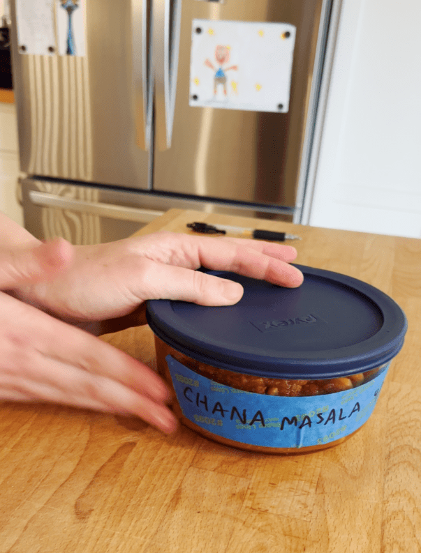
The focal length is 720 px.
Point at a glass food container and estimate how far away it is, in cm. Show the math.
Location: (278, 361)
Edge pixels: (161, 374), (402, 344)
Size in pixels = sqrt((402 - 161)^2 + (374 - 344)^2) = 243 px
Real size: about 15.9 cm
Distance = focal length * real size / size in pixels = 720 * 15.9 / 243 = 47.1 cm
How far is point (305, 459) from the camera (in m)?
0.480
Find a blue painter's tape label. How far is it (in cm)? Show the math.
Location: (272, 411)
Edge pixels: (178, 401), (366, 418)
Size in pixels = sqrt((366 - 178)^2 + (418 - 401)^2) = 189 px
Real size: about 12.3 cm
Distance = focal length * real size / size in pixels = 720 * 12.3 / 189 = 46.9 cm
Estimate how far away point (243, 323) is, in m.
0.494
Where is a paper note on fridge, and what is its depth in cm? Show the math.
Location: (241, 64)
Edge pixels: (190, 61), (291, 68)
Size in pixels = sqrt((291 - 190)^2 + (68 - 61)^2) = 101 px
Real size: about 21.1 cm
Distance = focal length * real size / size in pixels = 720 * 21.1 / 101 = 150.4 cm
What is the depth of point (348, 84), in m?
1.540
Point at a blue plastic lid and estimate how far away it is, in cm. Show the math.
Location: (287, 328)
Edge pixels: (153, 328), (406, 326)
Size in pixels = sqrt((406 - 153)^2 + (328 - 326)^2) = 253 px
Real size: about 17.2 cm
Distance = focal length * real size / size in pixels = 720 * 17.2 / 253 = 48.9 cm
